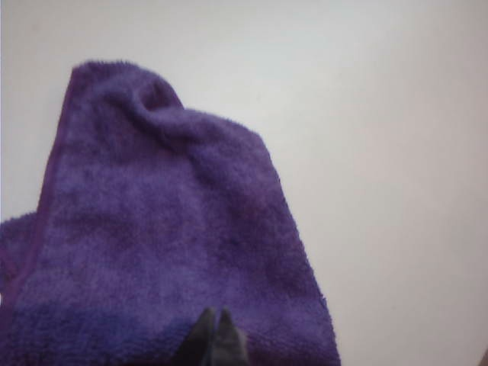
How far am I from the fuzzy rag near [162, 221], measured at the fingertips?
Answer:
about 9.6 centimeters
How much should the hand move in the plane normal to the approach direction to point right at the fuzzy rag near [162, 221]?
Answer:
left by 3.8 centimeters, then down by 2.6 centimeters
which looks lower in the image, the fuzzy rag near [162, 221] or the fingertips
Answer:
the fingertips
